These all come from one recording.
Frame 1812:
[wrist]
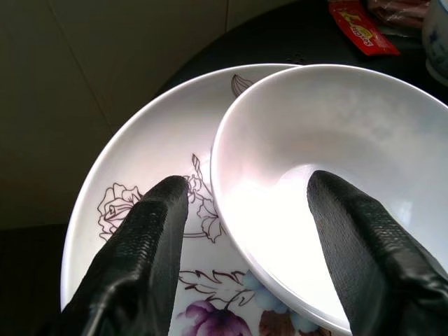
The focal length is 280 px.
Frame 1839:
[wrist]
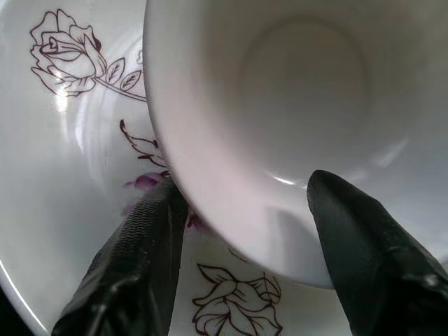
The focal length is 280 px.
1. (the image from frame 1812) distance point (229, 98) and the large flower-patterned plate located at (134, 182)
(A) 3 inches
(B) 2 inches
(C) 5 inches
A
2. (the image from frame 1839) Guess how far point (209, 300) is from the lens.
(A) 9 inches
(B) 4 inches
B
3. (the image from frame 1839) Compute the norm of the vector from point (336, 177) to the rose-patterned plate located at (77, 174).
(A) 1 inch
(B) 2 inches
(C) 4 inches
C
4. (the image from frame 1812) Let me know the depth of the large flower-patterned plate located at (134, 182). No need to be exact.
6 inches
